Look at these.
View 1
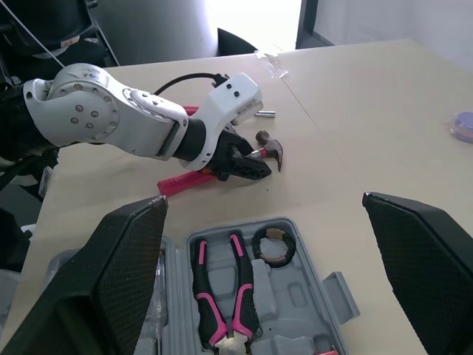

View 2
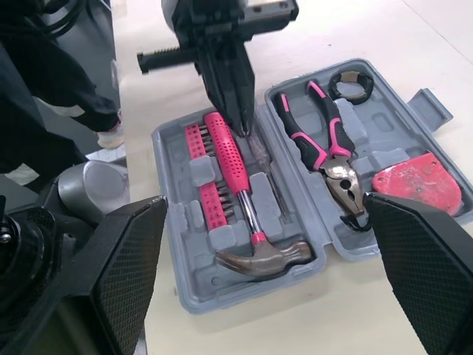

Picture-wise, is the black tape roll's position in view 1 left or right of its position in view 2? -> left
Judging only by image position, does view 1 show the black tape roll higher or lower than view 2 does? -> lower
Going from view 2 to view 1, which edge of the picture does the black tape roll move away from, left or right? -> right
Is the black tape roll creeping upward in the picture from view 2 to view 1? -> no
